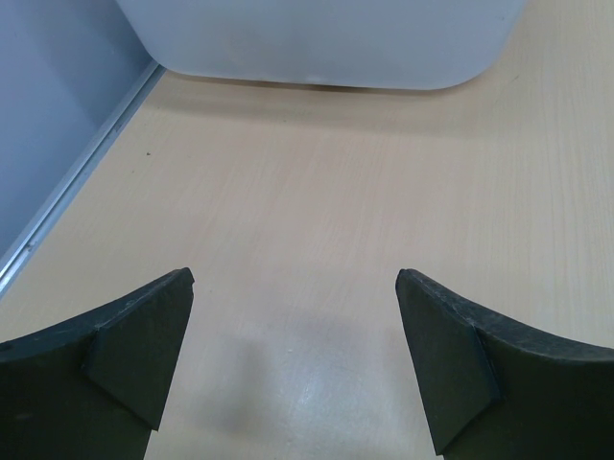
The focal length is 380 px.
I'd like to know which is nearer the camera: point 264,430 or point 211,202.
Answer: point 264,430
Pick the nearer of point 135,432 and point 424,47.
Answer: point 135,432
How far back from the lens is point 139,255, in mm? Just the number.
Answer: 238
